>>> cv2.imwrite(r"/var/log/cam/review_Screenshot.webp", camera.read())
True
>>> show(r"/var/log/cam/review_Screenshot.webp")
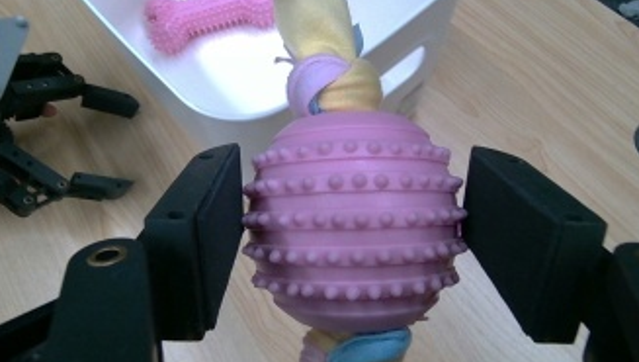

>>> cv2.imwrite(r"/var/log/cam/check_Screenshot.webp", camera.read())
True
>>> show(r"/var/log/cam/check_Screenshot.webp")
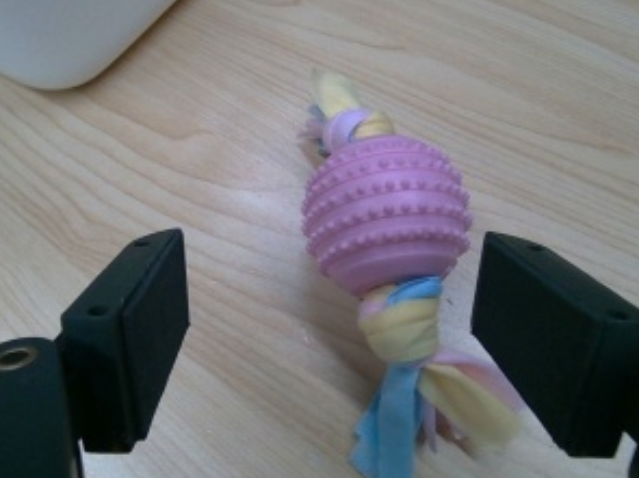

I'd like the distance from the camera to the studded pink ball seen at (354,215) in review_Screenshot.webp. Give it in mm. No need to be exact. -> 84
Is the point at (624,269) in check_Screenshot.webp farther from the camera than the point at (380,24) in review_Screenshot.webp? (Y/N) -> N.
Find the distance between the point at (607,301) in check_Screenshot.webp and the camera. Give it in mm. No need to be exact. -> 78
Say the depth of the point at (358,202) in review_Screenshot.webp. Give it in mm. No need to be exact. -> 87
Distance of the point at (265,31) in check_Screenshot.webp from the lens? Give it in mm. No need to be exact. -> 246
